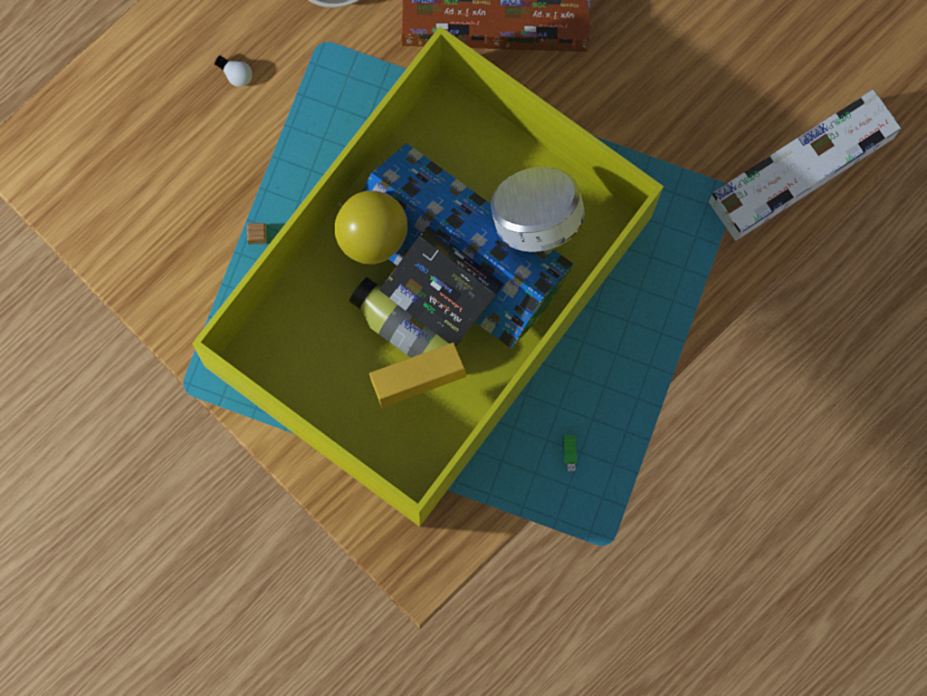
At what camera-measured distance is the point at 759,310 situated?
302.9 cm

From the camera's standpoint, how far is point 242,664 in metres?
2.93

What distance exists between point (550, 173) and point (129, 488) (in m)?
1.03

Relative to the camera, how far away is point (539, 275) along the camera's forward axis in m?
2.15

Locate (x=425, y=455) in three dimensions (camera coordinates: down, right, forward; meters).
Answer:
(0.103, -0.036, 2.198)

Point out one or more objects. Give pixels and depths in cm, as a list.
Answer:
- bulb [234, 71]: 224.6 cm
- cube [256, 233]: 222.1 cm

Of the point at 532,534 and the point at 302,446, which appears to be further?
the point at 532,534

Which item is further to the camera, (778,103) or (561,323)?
(778,103)

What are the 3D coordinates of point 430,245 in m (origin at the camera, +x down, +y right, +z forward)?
(-0.095, -0.031, 2.110)

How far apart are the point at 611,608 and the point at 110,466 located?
676 mm

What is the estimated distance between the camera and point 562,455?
2.20 m

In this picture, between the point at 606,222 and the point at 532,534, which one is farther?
the point at 532,534

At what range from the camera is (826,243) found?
304.8 cm

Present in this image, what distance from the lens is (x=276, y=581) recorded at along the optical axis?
2.95 meters

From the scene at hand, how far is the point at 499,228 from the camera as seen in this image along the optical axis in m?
2.14

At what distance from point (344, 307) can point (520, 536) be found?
2.688ft

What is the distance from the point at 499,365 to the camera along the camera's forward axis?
2.21 m

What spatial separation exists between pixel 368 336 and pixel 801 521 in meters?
0.96
